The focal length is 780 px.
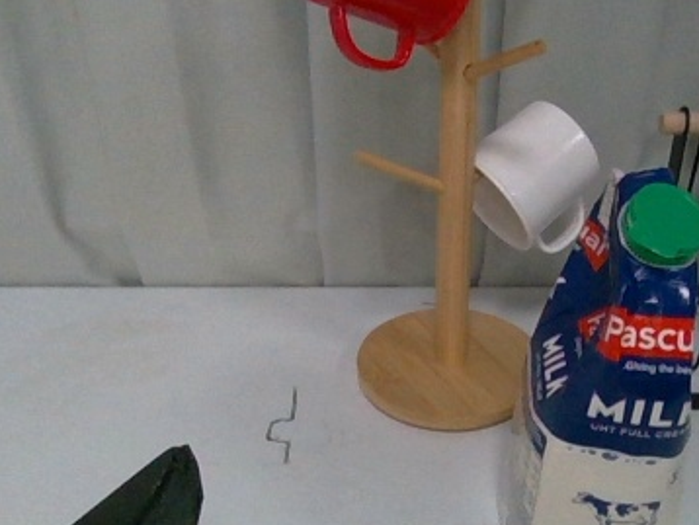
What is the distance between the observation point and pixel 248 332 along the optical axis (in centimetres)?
58.5

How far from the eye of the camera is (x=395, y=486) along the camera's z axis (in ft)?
1.458

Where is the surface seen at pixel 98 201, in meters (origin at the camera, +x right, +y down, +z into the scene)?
(-0.182, -0.044, 0.595)

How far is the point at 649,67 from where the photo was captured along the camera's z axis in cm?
50.1

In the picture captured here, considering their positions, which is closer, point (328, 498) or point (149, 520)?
point (149, 520)

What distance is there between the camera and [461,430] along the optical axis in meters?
0.477

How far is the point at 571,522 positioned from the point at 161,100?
37.1cm

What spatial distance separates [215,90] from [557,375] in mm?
316

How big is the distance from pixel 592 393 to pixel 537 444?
4.6 centimetres

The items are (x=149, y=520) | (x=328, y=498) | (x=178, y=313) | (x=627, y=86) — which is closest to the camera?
(x=149, y=520)

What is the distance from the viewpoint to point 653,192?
28.3 cm

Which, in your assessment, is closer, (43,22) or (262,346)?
(43,22)

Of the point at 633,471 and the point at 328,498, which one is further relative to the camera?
the point at 328,498

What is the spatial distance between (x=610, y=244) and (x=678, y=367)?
0.057 meters

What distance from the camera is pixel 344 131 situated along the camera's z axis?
53.7 cm

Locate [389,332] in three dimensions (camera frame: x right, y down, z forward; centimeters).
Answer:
(2.9, 5.0, 55.3)

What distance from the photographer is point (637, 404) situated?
285mm

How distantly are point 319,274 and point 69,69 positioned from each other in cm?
22.8

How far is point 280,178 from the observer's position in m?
0.572

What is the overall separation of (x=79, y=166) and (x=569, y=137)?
13.51 inches

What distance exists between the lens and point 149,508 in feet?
0.283

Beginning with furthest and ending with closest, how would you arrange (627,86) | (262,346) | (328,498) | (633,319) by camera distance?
(262,346) → (627,86) → (328,498) → (633,319)

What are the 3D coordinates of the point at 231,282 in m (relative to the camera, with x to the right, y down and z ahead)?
(-0.093, 0.016, 0.638)
